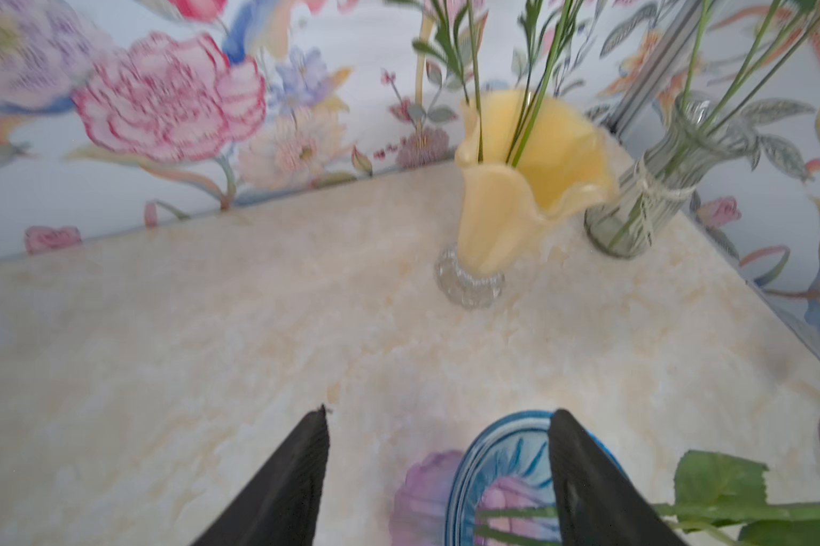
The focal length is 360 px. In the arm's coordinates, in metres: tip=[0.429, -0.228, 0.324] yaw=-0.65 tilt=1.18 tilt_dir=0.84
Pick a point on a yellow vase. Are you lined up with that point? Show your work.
Yellow vase: pixel (517, 200)
Where the gripper would land, going straight down: (376, 519)
Error right in the picture ≈ 0.074 m
Error up in the picture ≈ 0.167 m
Picture right, in the arm's axes = (cos(yaw), sin(yaw)) = (cos(-0.65), sin(-0.65)) = (0.796, -0.605)
Picture up, in the arm's axes = (-sin(yaw), cos(yaw)) = (0.605, 0.796)
Move = error right * picture right + error up * picture up = 0.074 * (0.796, -0.605) + 0.167 * (0.605, 0.796) = (0.160, 0.088) m
Target = tip + move = (0.429, -0.228) + (0.160, 0.088) = (0.589, -0.140) m
Distance to move = sqrt(0.160^2 + 0.088^2) = 0.183 m
Lined up (within 0.02 m)? 0.183 >= 0.02, so no
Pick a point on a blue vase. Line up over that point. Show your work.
Blue vase: pixel (506, 463)
Where the gripper would land, going straight down: (376, 519)
Error right in the picture ≈ 0.054 m
Error up in the picture ≈ 0.011 m
Picture right, in the arm's axes = (cos(yaw), sin(yaw)) = (cos(-0.65), sin(-0.65)) = (0.796, -0.605)
Picture up, in the arm's axes = (-sin(yaw), cos(yaw)) = (0.605, 0.796)
Move = error right * picture right + error up * picture up = 0.054 * (0.796, -0.605) + 0.011 * (0.605, 0.796) = (0.050, -0.024) m
Target = tip + move = (0.429, -0.228) + (0.050, -0.024) = (0.479, -0.252) m
Distance to move = sqrt(0.050^2 + (-0.024)^2) = 0.055 m
Lined up before the move (within 0.02 m)? 0.055 >= 0.02, so no
